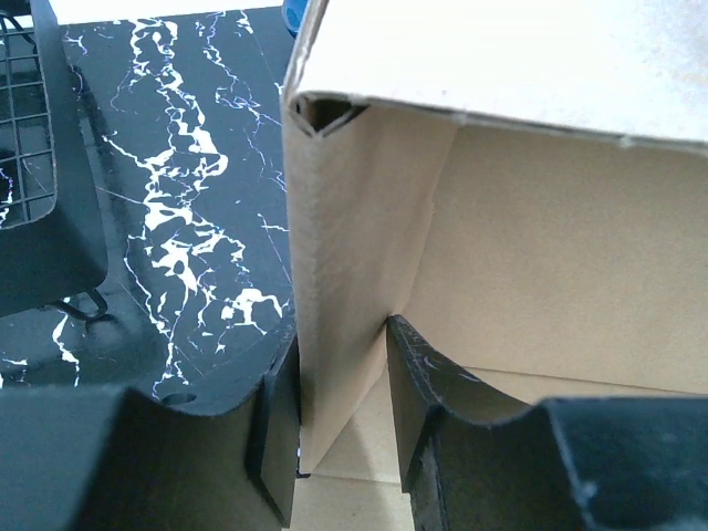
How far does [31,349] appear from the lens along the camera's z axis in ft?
0.686

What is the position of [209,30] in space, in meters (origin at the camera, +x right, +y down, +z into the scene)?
(-0.131, -0.215, 0.383)

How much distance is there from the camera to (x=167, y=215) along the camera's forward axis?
0.262 metres

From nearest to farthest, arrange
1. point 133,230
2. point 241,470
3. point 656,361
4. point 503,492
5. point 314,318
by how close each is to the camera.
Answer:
point 503,492 < point 241,470 < point 314,318 < point 656,361 < point 133,230

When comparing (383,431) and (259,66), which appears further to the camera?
(259,66)

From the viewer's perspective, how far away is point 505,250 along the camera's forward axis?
0.156 meters

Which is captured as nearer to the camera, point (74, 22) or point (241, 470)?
point (241, 470)

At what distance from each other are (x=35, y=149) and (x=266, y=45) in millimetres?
201

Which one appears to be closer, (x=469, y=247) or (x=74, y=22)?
(x=469, y=247)

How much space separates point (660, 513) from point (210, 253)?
245 mm

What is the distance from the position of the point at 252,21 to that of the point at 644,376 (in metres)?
0.413

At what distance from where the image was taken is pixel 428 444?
0.071 m

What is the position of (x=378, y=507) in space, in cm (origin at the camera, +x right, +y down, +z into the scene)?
(1.0, 10.1, 18.3)

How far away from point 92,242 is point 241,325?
80 mm

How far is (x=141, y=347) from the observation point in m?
0.214

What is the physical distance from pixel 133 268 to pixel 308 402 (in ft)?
0.557

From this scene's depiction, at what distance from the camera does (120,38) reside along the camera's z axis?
0.364 meters

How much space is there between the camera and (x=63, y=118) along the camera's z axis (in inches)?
8.52

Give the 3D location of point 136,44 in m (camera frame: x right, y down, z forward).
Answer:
(-0.185, -0.190, 0.361)

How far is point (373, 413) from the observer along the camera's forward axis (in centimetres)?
20.5

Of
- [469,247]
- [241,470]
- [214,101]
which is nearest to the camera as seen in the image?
[241,470]

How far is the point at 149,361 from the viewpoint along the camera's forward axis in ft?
0.693

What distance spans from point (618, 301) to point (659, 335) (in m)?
0.031
